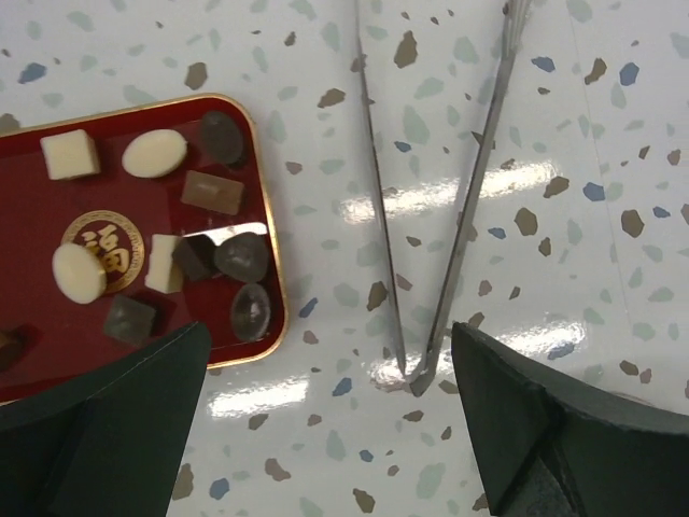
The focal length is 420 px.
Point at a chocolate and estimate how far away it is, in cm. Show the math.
Pixel: (242, 257)
Edges: (214, 257), (268, 257)
Span in pixels = 268 - 214 = 54 px
True span ≈ 3.3 cm
Depth = focal length × true span / span in pixels = 420 × 3.3 / 54 = 25.7 cm
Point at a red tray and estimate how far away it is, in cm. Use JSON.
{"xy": [44, 212], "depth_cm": 27.7}
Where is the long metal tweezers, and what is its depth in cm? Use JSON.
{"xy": [424, 374], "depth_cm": 28.0}
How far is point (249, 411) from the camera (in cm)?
28.1
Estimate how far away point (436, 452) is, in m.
0.281
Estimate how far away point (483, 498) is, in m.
0.281
